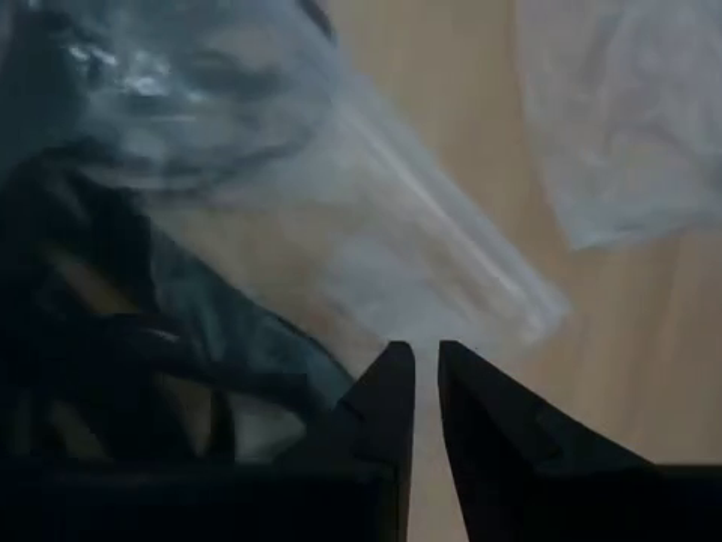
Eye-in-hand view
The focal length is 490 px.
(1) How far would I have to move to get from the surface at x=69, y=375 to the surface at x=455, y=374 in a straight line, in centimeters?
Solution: 8.4 cm
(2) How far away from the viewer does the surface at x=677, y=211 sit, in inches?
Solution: 8.1 in
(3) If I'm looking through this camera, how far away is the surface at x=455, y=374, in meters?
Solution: 0.088 m
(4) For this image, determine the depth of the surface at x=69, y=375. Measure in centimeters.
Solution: 10.9 cm
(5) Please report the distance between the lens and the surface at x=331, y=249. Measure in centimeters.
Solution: 14.1 cm
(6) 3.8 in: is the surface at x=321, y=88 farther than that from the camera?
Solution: yes
